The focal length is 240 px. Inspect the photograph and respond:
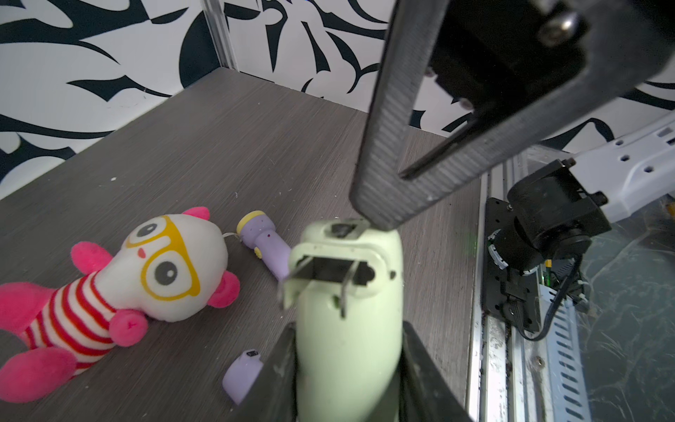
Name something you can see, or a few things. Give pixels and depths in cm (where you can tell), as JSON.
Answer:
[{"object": "metal rail", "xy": [489, 328], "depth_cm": 30.7}, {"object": "plug", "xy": [321, 279]}, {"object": "pale green flashlight", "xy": [348, 328], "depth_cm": 6.6}]

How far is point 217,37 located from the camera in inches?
25.36

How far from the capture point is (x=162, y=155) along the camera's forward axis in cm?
44.6

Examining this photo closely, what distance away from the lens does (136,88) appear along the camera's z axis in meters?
0.514

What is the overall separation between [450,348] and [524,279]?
0.152 meters

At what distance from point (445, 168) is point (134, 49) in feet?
2.282

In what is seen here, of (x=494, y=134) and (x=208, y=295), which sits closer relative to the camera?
(x=494, y=134)

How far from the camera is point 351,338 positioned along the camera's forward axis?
0.066m

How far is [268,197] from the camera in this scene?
40.6 cm

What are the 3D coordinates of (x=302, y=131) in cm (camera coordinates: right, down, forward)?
(-9.1, -14.7, 52.1)

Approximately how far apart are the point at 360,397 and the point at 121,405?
315mm

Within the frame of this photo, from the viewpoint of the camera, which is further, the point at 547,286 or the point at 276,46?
the point at 276,46

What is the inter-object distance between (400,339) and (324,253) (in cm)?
3.9

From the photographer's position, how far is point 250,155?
46.4 cm

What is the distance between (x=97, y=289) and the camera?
0.231m

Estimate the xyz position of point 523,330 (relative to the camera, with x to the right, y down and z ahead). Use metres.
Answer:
(0.226, 0.151, 0.297)

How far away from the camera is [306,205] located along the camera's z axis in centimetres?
40.1

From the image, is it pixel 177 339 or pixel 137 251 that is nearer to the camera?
pixel 137 251
